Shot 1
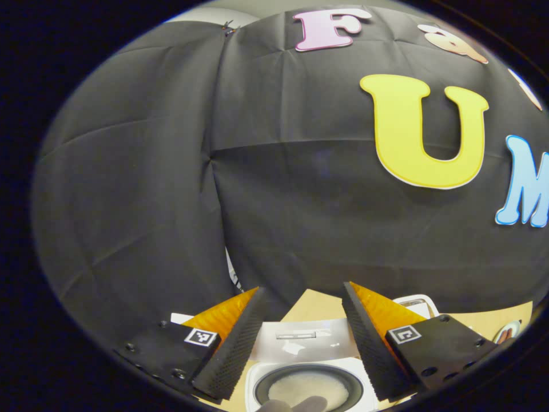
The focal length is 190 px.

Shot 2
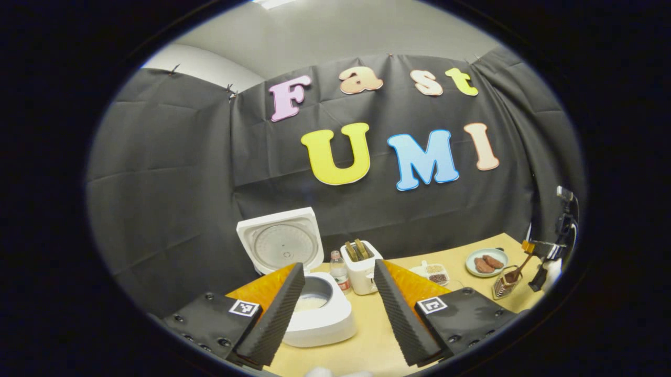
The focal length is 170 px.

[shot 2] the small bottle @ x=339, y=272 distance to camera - 554 millimeters
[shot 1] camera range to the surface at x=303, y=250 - 583 millimeters
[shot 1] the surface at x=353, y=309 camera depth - 97 millimeters
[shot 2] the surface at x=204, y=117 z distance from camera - 723 millimeters
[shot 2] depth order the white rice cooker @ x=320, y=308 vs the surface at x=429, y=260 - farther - the surface at x=429, y=260
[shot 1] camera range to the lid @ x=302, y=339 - 101 millimeters
